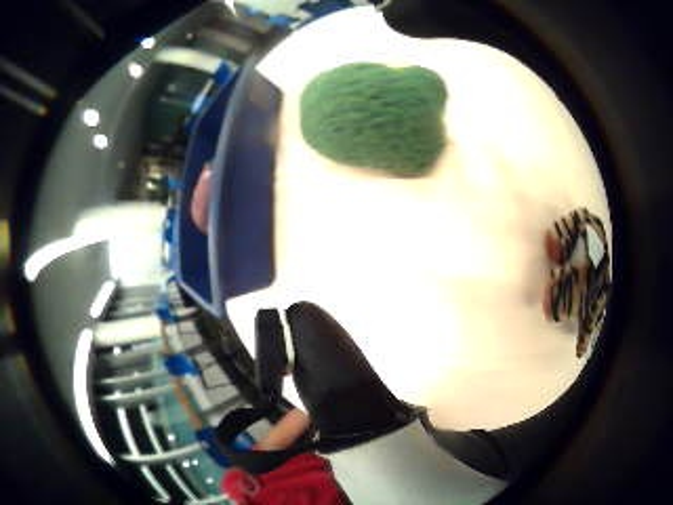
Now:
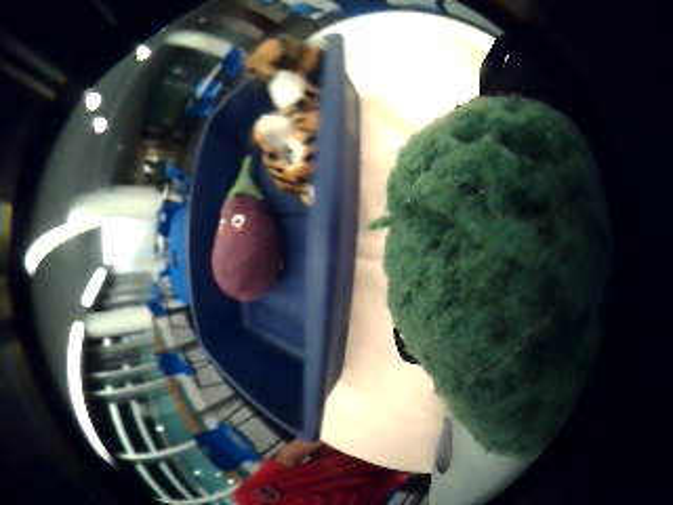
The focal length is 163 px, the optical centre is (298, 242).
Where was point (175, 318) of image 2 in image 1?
[183, 325]
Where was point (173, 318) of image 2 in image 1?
[181, 325]
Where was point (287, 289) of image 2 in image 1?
[238, 222]
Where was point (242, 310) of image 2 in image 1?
hidden
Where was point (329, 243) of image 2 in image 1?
[224, 147]
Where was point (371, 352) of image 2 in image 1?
[293, 254]
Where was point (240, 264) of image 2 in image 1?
[203, 198]
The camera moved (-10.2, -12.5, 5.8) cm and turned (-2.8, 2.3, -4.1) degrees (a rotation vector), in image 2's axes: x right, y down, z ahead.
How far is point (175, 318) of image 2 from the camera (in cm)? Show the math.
Match in image 1: (183, 325)
Lens distortion: too large to triangulate
Depth: about 252.2 cm
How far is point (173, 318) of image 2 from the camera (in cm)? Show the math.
Match in image 1: (181, 325)
Lens distortion: too large to triangulate
Depth: about 250.7 cm
